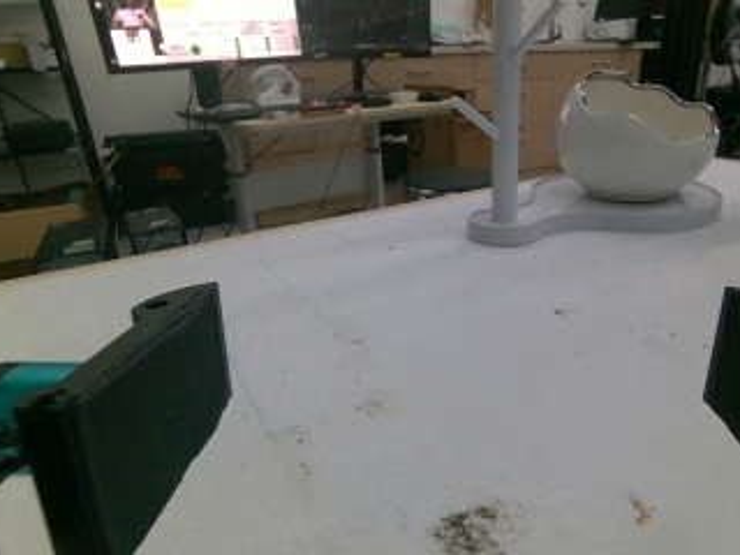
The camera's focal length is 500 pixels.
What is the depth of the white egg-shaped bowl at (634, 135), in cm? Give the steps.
True size ≈ 12.6 cm
Opposite edges: (559, 115), (701, 170)
Apparent size = √((701 - 559)² + (170 - 115)²) = 152 px
Depth = focal length × true size / apparent size = 500 × 12.6 / 152 = 41.4 cm
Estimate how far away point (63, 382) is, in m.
0.058
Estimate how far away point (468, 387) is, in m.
0.226
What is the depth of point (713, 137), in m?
0.404
